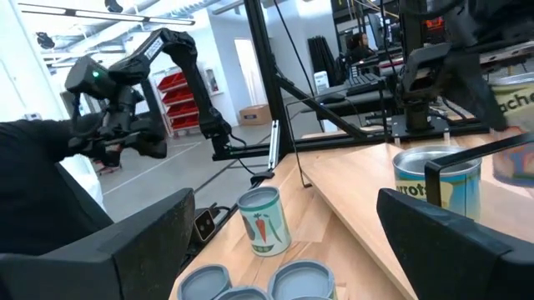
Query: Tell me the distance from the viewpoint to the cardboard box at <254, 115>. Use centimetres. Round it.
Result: 514 cm
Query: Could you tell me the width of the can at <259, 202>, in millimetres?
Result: 57 mm
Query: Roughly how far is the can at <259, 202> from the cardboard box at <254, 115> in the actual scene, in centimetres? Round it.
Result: 481 cm
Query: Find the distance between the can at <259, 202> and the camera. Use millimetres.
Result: 395 mm
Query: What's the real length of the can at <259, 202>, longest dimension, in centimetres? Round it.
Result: 10 cm
